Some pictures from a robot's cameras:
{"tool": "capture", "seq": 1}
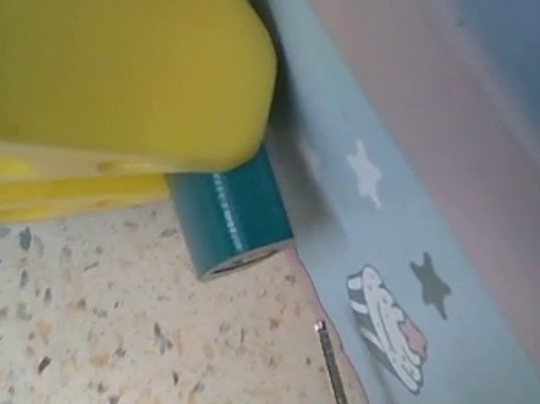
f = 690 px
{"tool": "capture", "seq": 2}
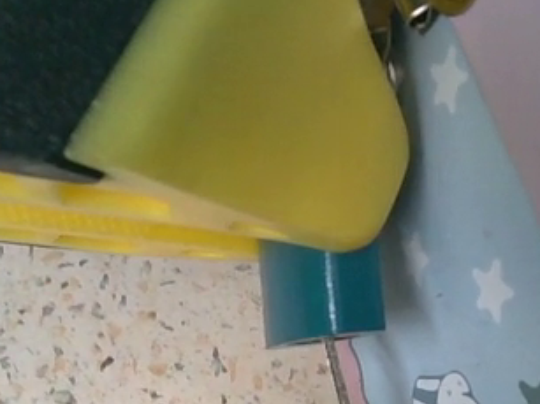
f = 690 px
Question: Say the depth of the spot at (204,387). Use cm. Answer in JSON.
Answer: {"value_cm": 16.1}

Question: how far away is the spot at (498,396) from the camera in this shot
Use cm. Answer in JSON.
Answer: {"value_cm": 7.4}

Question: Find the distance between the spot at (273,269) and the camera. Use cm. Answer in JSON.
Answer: {"value_cm": 8.6}

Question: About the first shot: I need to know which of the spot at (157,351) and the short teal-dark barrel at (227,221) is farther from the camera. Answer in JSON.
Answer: {"value": "spot at (157,351)"}

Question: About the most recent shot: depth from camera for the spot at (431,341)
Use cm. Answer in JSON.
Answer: {"value_cm": 8.5}

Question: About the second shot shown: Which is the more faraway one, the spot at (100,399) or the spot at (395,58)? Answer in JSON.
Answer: {"value": "spot at (100,399)"}

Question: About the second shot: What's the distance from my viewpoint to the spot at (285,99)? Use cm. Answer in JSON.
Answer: {"value_cm": 6.6}

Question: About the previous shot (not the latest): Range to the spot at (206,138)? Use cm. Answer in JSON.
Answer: {"value_cm": 7.3}

